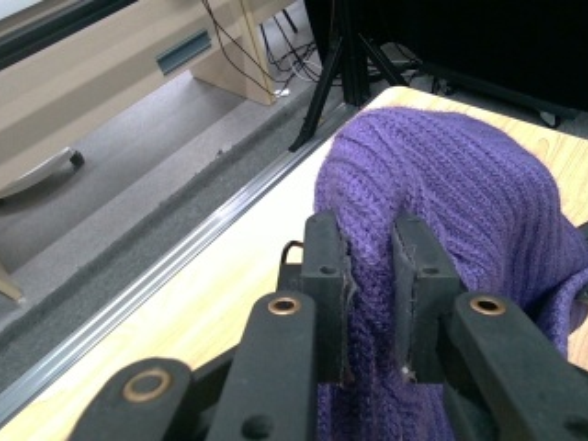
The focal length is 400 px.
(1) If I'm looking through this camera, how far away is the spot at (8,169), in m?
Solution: approx. 1.173 meters
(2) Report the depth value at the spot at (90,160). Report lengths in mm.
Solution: approx. 1738 millimeters
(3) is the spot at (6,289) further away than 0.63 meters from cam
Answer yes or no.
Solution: yes
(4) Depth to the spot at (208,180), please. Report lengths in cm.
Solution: approx. 148.8 centimeters
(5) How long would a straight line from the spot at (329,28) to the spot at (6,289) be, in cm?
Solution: approx. 138.5 centimeters
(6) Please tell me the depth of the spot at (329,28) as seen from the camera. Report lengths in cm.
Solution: approx. 146.8 centimeters
